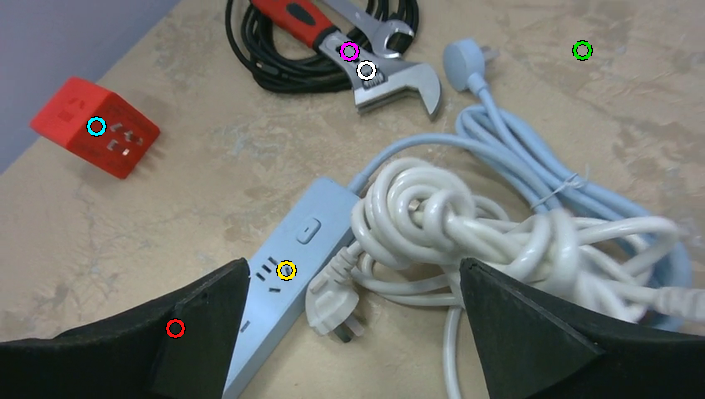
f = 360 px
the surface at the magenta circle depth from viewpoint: 12.1 in
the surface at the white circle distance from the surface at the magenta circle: 1.1 in
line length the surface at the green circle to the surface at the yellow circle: 10.9 in
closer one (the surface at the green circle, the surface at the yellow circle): the surface at the yellow circle
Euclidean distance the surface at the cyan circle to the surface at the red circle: 11.2 in
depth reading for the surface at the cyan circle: 11.5 in
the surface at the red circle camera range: 3.5 in
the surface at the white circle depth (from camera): 11.7 in
